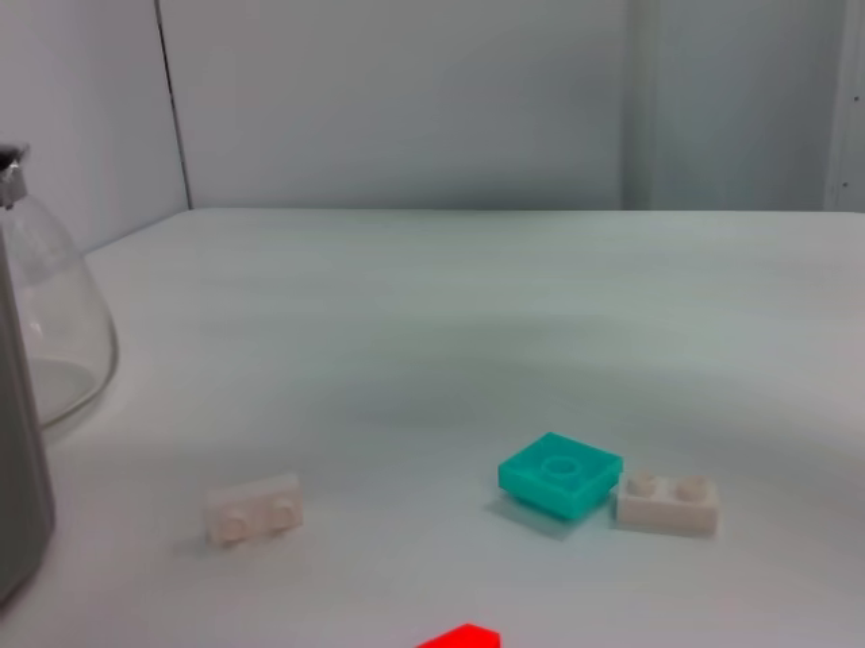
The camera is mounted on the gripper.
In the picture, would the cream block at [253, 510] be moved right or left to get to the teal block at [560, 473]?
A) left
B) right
B
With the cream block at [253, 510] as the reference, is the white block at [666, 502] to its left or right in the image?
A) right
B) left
A
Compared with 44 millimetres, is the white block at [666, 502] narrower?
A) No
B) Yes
B
